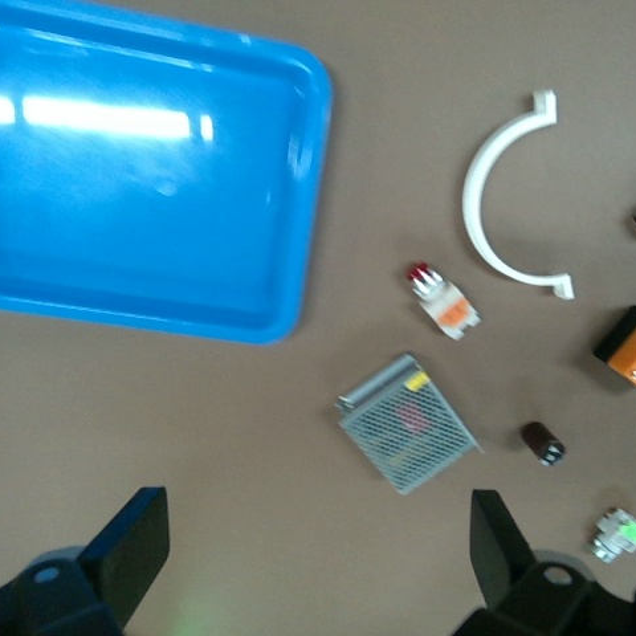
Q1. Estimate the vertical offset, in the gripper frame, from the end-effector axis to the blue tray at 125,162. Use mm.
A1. Up: 182 mm.

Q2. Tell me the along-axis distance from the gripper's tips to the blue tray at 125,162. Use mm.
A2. 316 mm.

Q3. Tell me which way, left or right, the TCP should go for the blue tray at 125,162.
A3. Left.

